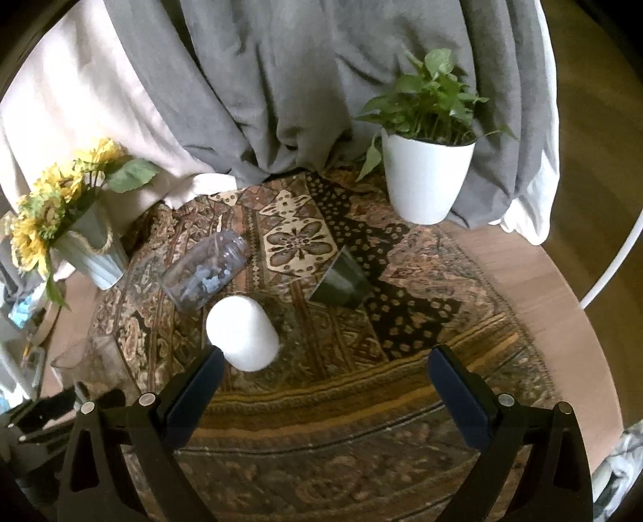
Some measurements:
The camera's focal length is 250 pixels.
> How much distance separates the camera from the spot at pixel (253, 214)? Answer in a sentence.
In this image, the depth of the spot at pixel (253, 214) is roughly 0.438 metres.
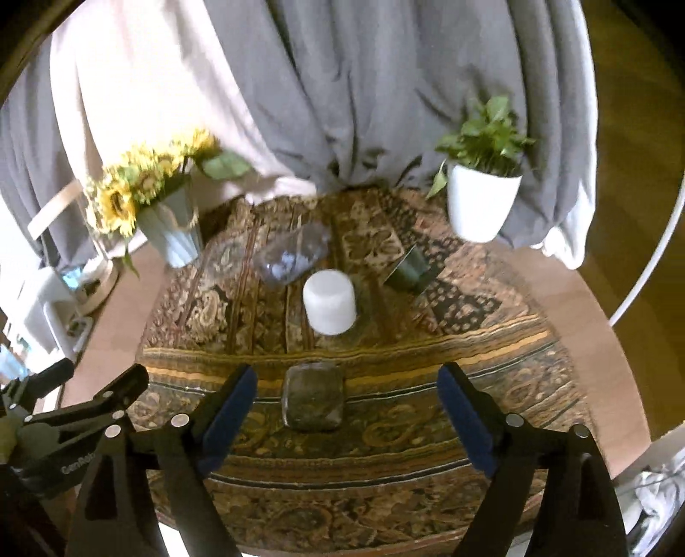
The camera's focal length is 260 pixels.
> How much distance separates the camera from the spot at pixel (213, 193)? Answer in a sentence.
In this image, the depth of the spot at pixel (213, 193) is roughly 0.529 metres.
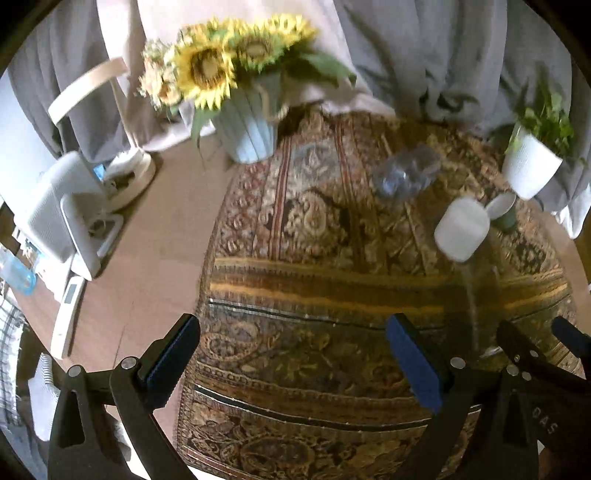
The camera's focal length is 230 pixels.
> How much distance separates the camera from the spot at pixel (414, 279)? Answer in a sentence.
In this image, the depth of the spot at pixel (414, 279) is roughly 0.234 metres.
